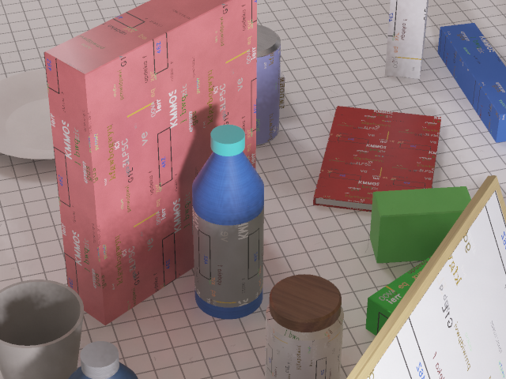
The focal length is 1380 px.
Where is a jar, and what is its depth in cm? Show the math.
Pixel: (303, 329)
Opposite edges: (265, 326), (342, 327)
Apparent size = √((342 − 265)² + (327 − 326)²) = 77 px
True size ≈ 6.5 cm
Distance = focal length × true size / apparent size = 1380 × 6.5 / 77 = 116.5 cm
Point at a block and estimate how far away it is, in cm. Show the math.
Pixel: (413, 221)
Opposite edges: (418, 189), (423, 259)
Apparent size = √((423 − 418)² + (259 − 189)²) = 70 px
True size ≈ 7.0 cm
Distance = focal length × true size / apparent size = 1380 × 7.0 / 70 = 138.0 cm
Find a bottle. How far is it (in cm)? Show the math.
Pixel: (228, 229)
Opposite edges: (193, 222), (263, 222)
Apparent size = 263 − 193 = 70 px
True size ≈ 6.4 cm
Distance = focal length × true size / apparent size = 1380 × 6.4 / 70 = 126.2 cm
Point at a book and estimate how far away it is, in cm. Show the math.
Pixel: (375, 156)
Opposite edges: (324, 154), (434, 167)
Apparent size = √((434 − 324)² + (167 − 154)²) = 111 px
True size ≈ 11.8 cm
Distance = focal length × true size / apparent size = 1380 × 11.8 / 111 = 146.7 cm
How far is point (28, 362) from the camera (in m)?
1.16
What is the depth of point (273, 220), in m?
1.41
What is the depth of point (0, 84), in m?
1.58
